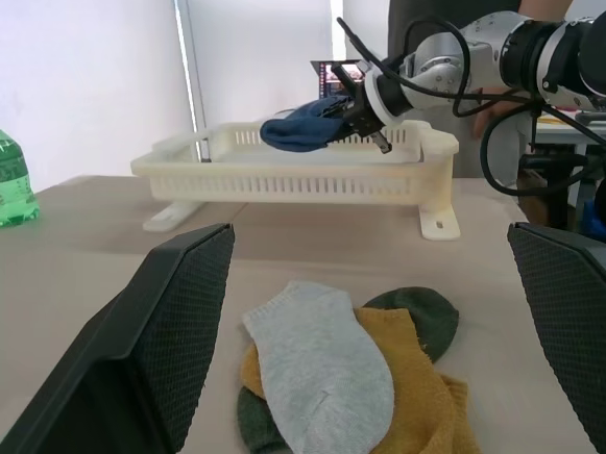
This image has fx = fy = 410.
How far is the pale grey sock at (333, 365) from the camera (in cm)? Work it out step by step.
Physical size ≈ 7.4 cm
Opposite edges: (264, 391), (378, 350)
Size in the image = sqrt((378 - 264)^2 + (391 - 350)^2) = 121 px
Depth = focal length * physical size / size in the image = 410 * 7.4 / 121 = 25.1 cm
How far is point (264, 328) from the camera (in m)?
0.305
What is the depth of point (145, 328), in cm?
6.1
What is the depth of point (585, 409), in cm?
7.3
